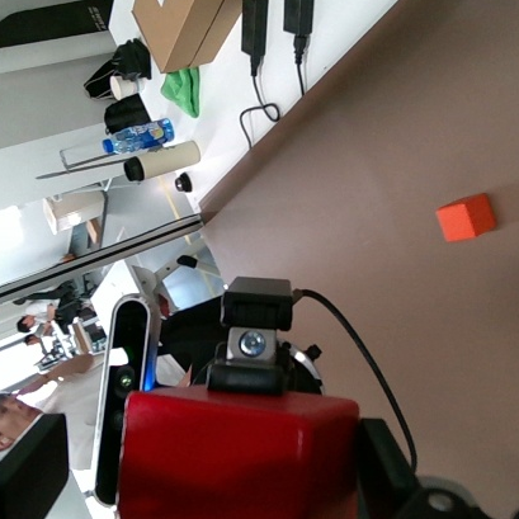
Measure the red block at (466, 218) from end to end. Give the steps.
Actual size ≈ 6.8 cm
Opposite edges: (442, 227), (491, 210)
Size in the image = √((491 − 442)² + (227 − 210)²) = 52 px
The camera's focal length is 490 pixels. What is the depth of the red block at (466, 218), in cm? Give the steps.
Depth = focal length × actual size / size in the image = 490 × 6.8 / 52 = 64.1 cm
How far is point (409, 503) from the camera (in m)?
0.104
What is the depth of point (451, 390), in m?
0.872
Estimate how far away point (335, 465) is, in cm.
13.5
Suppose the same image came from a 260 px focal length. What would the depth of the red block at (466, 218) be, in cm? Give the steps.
Depth = focal length × actual size / size in the image = 260 × 6.8 / 52 = 34.0 cm
